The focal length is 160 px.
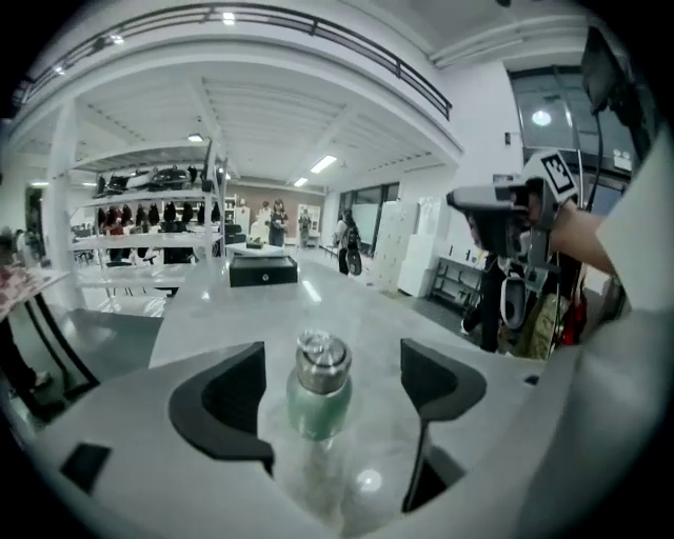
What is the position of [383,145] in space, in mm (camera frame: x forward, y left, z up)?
(2619, -953, 2357)

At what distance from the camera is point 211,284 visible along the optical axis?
0.48 m

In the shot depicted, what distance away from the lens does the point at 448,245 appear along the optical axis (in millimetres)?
2422

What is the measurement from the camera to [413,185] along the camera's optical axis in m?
3.09

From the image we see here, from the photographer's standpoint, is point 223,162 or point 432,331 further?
point 223,162

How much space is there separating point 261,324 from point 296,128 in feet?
10.82

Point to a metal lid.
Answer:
(322, 358)

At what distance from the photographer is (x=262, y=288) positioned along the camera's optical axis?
51.9cm

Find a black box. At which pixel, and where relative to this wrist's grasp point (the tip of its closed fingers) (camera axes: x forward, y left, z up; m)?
(262,272), offset (0.421, 0.263, 0.030)

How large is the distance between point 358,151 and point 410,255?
8.182ft

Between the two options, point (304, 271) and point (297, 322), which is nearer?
point (297, 322)

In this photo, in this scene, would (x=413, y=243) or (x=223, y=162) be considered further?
(x=413, y=243)

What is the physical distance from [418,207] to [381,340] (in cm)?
300.2

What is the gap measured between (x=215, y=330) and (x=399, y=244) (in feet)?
10.59

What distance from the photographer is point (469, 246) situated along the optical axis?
2170 millimetres

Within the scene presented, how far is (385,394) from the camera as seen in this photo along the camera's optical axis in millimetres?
206

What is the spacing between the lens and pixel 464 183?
2.12 m

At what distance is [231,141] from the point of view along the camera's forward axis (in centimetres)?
256.2

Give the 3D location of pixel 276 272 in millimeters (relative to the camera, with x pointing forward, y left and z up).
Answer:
(555, 213, -24)
